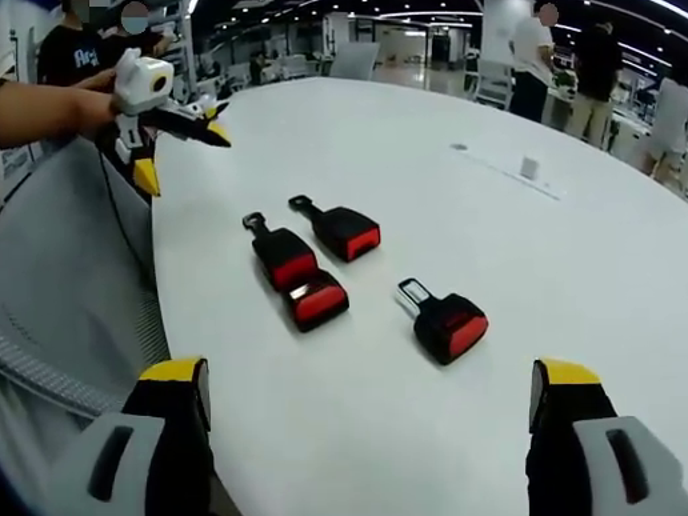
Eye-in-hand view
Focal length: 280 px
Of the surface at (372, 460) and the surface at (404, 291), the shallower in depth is the surface at (372, 460).
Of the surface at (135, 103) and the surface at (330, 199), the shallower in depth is the surface at (135, 103).
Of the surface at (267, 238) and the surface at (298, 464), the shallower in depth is the surface at (298, 464).
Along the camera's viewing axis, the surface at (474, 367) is 0.21 m out.
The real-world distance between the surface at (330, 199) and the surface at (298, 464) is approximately 0.36 m.
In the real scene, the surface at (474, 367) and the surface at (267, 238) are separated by 0.24 m, point to point.
